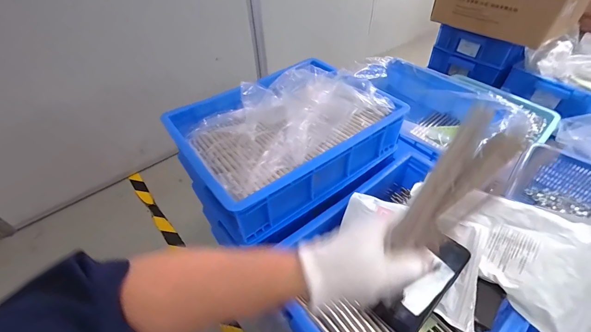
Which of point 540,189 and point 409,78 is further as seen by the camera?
point 409,78

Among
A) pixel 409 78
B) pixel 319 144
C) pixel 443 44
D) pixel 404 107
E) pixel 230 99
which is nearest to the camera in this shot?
pixel 319 144

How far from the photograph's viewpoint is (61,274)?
0.24 meters

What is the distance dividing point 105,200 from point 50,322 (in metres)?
1.16

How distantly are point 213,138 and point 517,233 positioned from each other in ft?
1.67

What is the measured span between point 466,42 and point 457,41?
0.123 ft

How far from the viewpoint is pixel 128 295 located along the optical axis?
24.0cm

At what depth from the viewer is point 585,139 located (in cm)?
82.7

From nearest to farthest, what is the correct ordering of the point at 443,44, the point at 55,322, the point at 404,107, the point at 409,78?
the point at 55,322 → the point at 404,107 → the point at 409,78 → the point at 443,44

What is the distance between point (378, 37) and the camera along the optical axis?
1.62 meters

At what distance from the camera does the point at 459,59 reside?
1.18 meters

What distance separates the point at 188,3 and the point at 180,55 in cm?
13.4

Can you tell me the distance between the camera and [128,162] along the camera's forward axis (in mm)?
1127

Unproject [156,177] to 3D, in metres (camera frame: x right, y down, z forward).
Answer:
(-0.587, 0.050, 1.178)

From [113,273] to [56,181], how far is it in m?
0.94

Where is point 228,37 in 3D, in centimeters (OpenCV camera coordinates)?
(-25.0, -48.2, 104.8)

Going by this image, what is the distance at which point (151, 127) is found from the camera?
105.9 cm

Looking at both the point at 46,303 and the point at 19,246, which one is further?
the point at 19,246

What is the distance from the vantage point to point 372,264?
0.22 metres

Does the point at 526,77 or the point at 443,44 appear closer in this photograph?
the point at 526,77

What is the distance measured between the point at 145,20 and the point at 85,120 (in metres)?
0.37

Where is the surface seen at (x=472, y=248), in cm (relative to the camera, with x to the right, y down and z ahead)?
(26.5, 12.3, 41.8)

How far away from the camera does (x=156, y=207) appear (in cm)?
103.5
